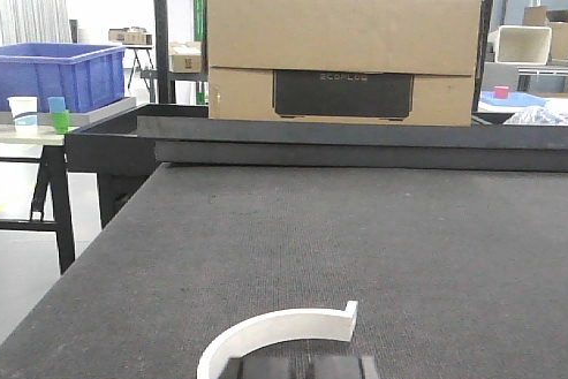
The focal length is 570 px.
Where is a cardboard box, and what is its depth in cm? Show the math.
Pixel: (343, 57)
Edges: (208, 52), (476, 61)
Size in the image = sqrt((476 - 208)^2 + (61 - 52)^2) = 268 px
Physical size: about 47.0 cm
Depth = focal length * physical size / size in the image = 570 * 47.0 / 268 = 100.0 cm
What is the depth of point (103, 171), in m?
1.476
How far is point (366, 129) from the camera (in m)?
1.001
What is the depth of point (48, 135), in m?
1.507
